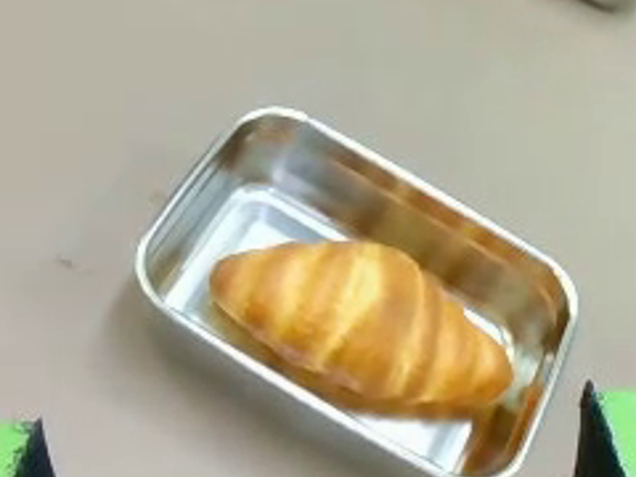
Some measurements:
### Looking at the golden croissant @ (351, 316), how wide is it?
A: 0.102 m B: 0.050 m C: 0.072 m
C: 0.072 m

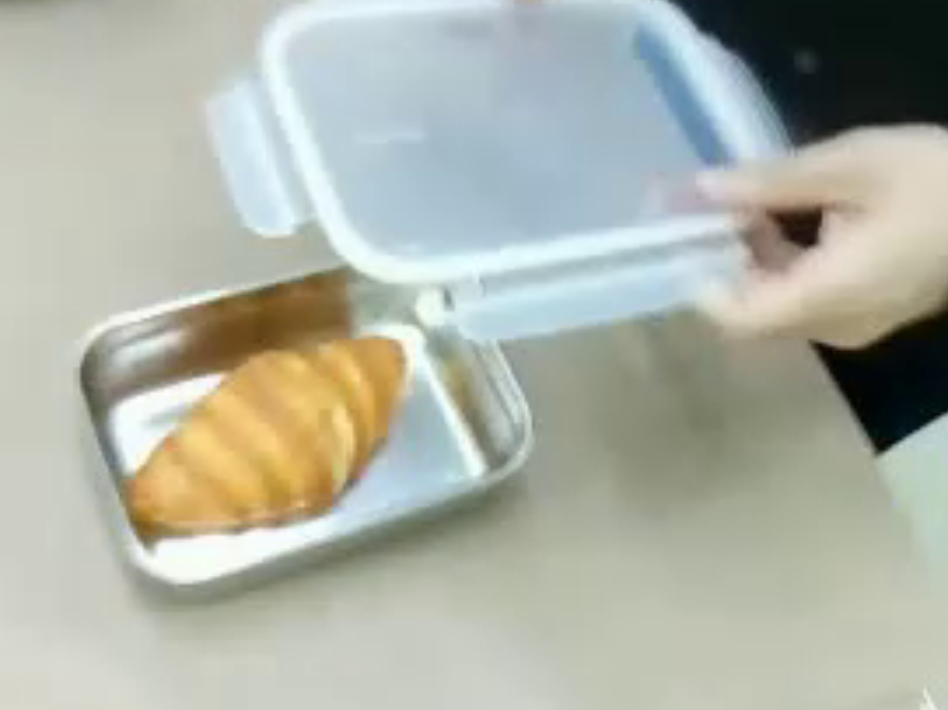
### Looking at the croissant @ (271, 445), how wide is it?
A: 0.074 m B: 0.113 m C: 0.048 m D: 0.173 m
A: 0.074 m

